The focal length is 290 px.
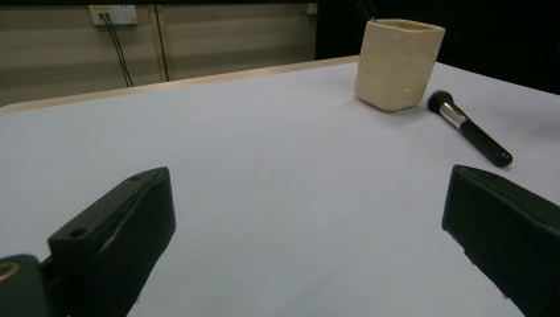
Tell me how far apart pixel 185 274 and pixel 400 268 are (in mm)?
141

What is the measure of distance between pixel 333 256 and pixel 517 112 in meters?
0.413

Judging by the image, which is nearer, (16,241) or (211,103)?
(16,241)

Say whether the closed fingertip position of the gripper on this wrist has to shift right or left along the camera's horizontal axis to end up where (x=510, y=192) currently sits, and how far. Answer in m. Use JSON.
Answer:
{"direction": "right", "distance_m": 0.047}

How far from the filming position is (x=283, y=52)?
1763 mm

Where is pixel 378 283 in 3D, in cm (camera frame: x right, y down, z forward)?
(6.2, 7.9, 18.1)

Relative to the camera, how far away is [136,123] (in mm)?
337

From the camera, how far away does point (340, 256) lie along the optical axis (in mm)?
197

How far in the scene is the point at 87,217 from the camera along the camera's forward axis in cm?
6.6

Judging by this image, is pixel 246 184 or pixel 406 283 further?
pixel 246 184

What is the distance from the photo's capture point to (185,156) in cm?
28.6

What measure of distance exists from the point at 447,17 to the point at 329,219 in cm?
96.9

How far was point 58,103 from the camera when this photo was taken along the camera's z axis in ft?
1.365

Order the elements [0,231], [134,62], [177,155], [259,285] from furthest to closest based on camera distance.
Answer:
[134,62], [177,155], [0,231], [259,285]

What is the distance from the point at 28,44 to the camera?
3.530 ft

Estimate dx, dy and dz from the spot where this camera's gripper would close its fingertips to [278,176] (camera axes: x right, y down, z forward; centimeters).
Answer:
(-1.2, 0.9, 15.4)

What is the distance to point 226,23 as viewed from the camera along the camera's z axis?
1486 mm

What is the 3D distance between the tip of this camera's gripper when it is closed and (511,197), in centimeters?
6.5

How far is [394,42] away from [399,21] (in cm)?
8.8

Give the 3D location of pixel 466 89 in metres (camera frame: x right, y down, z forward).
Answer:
(0.328, -0.123, 0.501)

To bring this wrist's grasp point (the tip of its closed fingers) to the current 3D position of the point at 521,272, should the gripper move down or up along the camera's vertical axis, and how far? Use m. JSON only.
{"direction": "down", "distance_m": 0.018}

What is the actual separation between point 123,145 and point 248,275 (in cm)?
20.4

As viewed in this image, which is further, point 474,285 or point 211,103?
point 211,103

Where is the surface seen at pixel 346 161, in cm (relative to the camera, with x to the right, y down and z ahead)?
(6.8, 0.3, 29.4)

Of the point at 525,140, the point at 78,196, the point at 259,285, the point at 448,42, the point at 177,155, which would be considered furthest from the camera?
the point at 448,42

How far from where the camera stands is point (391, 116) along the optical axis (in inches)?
15.40

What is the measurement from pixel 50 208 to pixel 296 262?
193 millimetres
